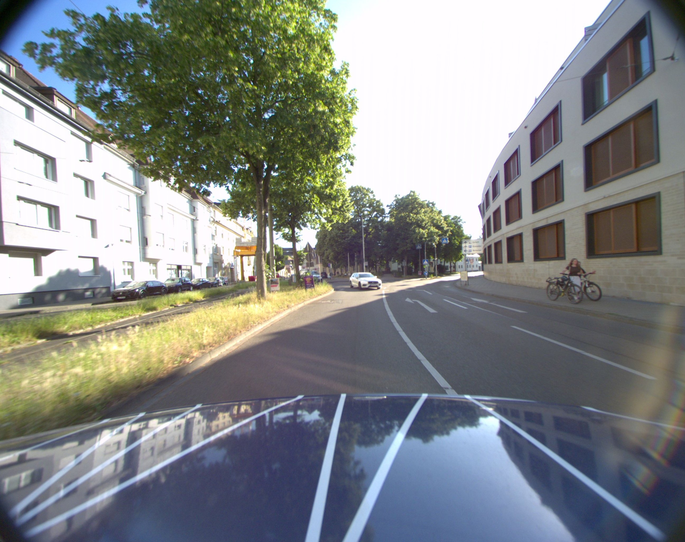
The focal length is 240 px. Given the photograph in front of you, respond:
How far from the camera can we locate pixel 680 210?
7.32m

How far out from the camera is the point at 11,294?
45.5 ft

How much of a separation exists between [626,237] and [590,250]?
156 cm

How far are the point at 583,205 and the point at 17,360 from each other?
19790 millimetres

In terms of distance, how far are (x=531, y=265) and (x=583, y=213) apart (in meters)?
5.26

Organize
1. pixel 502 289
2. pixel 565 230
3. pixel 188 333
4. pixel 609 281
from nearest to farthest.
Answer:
pixel 188 333 < pixel 609 281 < pixel 565 230 < pixel 502 289

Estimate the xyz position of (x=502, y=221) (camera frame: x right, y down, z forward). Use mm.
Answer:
(13566, -4450, 20571)

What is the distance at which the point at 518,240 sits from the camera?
17.8 m

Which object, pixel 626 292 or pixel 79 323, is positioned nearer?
pixel 79 323

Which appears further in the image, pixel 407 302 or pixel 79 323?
pixel 407 302

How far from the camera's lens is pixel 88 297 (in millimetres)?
18869

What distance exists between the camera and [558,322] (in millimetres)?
7375

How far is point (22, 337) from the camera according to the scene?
20.4 ft

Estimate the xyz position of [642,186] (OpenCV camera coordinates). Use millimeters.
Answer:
(10394, -3013, 8377)

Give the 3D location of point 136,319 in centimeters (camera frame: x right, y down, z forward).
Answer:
(-852, 187, 988)

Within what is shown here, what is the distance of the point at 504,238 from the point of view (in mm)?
20093

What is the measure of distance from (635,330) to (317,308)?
982 cm

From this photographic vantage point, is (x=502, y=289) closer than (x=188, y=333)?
No

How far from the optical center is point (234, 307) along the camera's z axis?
1009 cm

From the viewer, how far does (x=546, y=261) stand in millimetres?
13901

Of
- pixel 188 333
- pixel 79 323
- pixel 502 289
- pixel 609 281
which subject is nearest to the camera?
pixel 188 333

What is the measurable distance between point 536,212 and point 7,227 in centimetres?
3035

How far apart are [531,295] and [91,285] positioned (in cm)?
3056
